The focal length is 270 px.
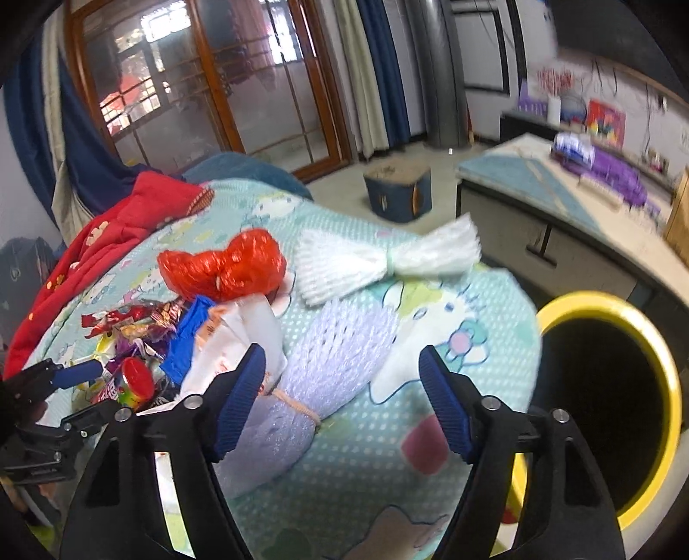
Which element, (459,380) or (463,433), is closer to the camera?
(463,433)

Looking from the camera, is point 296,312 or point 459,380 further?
point 296,312

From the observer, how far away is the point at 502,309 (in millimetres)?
169

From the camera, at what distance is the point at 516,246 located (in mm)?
635

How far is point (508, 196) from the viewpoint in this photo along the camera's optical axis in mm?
565

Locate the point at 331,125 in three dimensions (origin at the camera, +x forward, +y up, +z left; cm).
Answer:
(185.4, 126.4, 8.5)

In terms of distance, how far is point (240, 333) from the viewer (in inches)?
5.29

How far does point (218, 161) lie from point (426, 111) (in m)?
1.74

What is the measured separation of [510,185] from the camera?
56.1cm

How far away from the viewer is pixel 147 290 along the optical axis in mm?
290

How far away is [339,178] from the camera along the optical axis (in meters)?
1.84

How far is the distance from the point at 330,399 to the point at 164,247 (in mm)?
404

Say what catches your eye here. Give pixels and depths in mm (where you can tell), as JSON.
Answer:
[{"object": "lilac foam net", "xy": [327, 357]}, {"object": "low table", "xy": [581, 206]}, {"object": "small dark box", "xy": [396, 194], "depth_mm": 1142}, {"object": "white foam net", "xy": [387, 262]}, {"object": "yellow-rimmed bin", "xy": [611, 387]}]

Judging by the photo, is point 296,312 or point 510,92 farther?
point 510,92

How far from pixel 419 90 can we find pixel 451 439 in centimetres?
254.8

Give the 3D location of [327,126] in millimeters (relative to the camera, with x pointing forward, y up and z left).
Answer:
(1842, 1248, 122)

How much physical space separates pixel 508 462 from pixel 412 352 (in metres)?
0.11

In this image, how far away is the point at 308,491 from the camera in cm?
10.5
